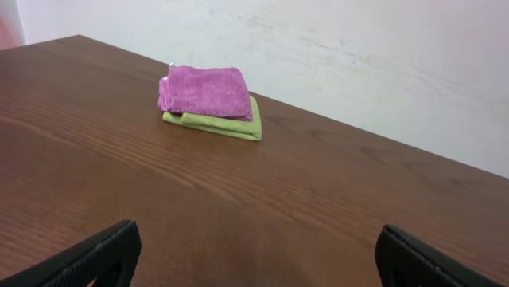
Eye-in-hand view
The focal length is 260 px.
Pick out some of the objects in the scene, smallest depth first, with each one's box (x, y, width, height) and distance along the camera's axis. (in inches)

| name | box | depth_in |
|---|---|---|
| green towel | [163, 96, 99, 45] | 17.4 |
| purple towel | [158, 66, 94, 55] | 17.7 |

